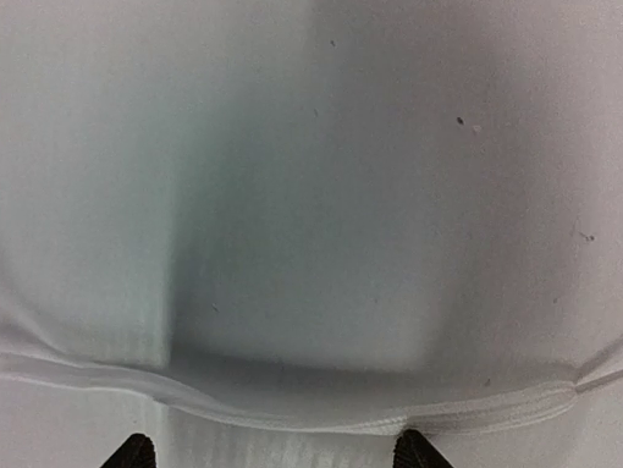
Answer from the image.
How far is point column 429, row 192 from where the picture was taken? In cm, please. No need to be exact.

9 cm

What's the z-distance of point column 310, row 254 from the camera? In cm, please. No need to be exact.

10 cm

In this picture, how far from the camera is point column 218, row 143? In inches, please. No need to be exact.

4 in

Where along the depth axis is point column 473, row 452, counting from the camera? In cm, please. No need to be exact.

9 cm

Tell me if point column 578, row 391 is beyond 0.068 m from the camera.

yes

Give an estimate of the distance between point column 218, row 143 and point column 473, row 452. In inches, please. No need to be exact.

4 in

